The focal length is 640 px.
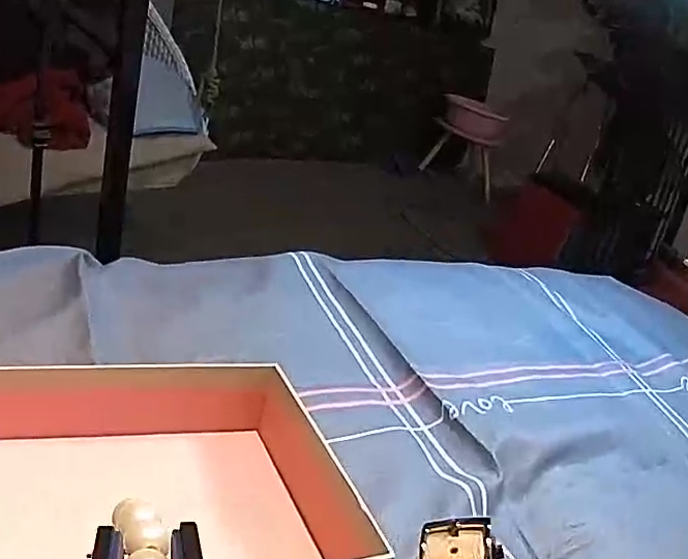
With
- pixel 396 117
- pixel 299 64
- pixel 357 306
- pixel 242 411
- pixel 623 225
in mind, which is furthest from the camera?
pixel 396 117

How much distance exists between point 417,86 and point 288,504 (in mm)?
2972

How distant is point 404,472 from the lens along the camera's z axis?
38.1 cm

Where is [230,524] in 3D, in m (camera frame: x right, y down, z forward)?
(-0.056, 0.126, 0.308)

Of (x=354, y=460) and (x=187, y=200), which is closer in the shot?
(x=354, y=460)

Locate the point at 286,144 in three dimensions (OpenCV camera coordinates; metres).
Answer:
(-0.231, -0.586, 2.730)

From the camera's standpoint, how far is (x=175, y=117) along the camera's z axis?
1.466 metres

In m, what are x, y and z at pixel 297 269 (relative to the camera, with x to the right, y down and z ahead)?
(-0.042, -0.009, 0.583)

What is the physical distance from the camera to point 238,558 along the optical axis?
29.0cm

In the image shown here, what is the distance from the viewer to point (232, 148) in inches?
101.02

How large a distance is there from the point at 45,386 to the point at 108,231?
0.661m

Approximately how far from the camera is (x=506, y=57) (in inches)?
131.29

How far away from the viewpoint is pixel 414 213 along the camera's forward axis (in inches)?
102.41

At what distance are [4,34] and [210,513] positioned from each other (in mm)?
1416

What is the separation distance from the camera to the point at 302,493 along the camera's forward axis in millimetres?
331

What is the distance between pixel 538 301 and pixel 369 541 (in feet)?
1.577

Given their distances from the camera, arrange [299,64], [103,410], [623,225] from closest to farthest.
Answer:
[103,410], [623,225], [299,64]

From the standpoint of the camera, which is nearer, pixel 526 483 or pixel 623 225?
pixel 526 483

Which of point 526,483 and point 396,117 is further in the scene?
point 396,117

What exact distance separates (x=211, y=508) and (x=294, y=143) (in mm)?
2543

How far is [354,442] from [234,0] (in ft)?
7.529

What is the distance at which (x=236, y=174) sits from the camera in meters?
2.451

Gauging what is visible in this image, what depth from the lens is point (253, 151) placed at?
2.640 m
